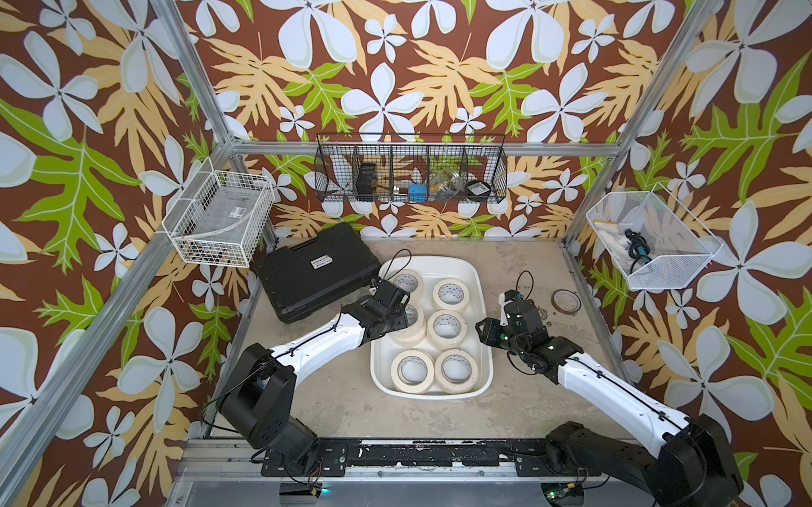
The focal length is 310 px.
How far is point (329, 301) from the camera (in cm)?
100.8
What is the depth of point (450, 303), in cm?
95.1
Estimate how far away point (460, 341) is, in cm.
88.5
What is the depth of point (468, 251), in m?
1.21
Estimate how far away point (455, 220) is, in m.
1.21
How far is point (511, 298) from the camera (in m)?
0.77
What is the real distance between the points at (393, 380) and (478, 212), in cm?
70.0
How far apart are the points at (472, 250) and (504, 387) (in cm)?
53.2
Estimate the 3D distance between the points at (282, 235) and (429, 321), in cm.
73.7
